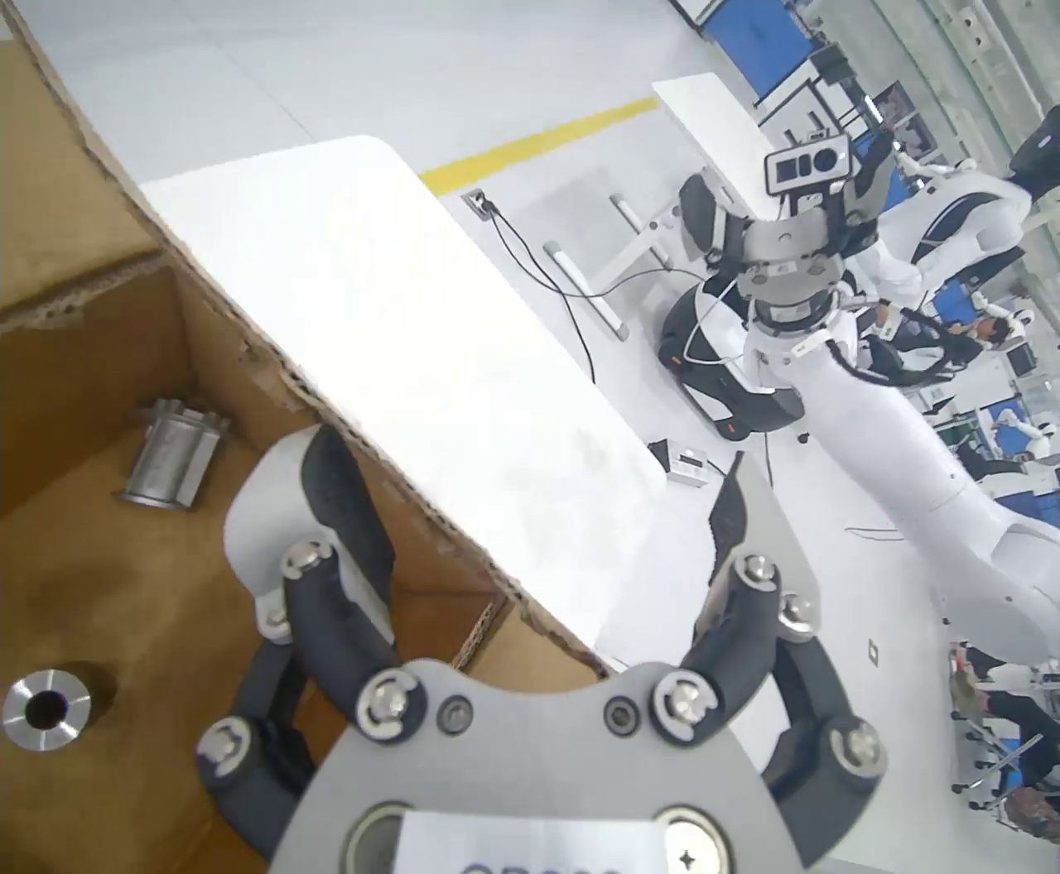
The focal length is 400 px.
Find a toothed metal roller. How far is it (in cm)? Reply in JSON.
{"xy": [172, 457], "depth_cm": 22.8}
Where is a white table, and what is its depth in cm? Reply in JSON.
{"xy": [373, 289], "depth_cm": 39.5}
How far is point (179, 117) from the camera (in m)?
0.92
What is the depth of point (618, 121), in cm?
232.5
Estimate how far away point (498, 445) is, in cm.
42.7
